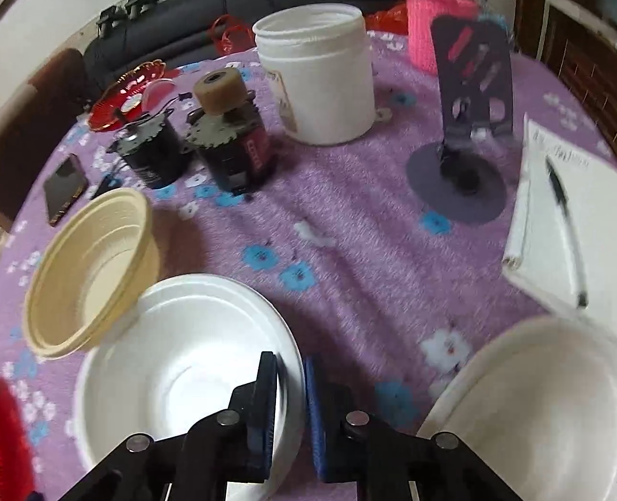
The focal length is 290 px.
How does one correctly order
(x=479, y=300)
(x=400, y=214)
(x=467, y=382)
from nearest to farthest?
(x=467, y=382) → (x=479, y=300) → (x=400, y=214)

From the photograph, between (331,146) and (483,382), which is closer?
(483,382)

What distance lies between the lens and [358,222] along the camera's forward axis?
0.637 feet

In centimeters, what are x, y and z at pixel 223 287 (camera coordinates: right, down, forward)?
(-4.4, 1.8, 14.6)

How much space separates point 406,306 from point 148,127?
0.831 feet

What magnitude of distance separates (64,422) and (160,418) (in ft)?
0.411

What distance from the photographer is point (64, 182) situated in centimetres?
31.3

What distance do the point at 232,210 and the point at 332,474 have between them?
0.639 ft

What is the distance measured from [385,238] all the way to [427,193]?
5.3 cm

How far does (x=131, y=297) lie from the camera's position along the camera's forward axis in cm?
15.1

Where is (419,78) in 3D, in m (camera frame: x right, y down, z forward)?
(0.125, -0.195, 0.272)

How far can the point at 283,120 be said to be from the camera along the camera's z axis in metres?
0.230

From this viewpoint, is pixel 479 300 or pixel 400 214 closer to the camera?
pixel 479 300

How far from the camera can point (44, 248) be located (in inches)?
10.34

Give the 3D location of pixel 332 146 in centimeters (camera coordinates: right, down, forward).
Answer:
(2.1, -8.7, 23.5)

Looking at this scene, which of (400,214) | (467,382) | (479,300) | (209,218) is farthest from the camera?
(209,218)

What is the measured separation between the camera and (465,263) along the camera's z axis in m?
0.169

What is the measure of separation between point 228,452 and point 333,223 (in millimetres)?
157

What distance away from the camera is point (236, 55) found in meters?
0.361

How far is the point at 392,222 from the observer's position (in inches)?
7.54

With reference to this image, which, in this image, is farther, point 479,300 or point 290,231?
point 290,231

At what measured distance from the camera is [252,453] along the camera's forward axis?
6.3cm

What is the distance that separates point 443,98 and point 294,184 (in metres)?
0.126
